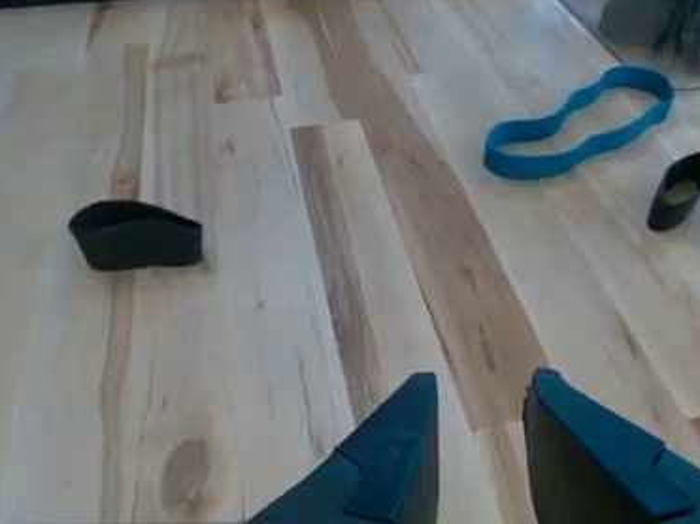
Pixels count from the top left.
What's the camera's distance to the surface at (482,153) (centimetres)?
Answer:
36.6
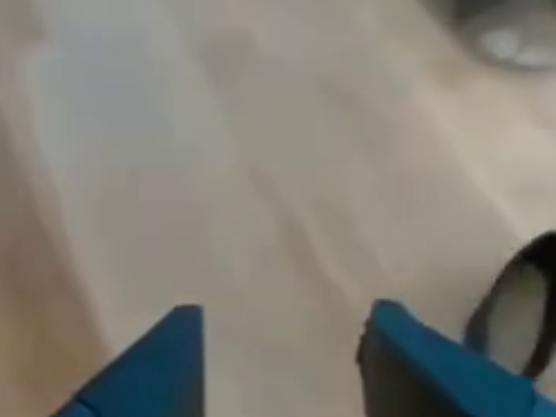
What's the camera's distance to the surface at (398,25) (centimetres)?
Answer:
29.6
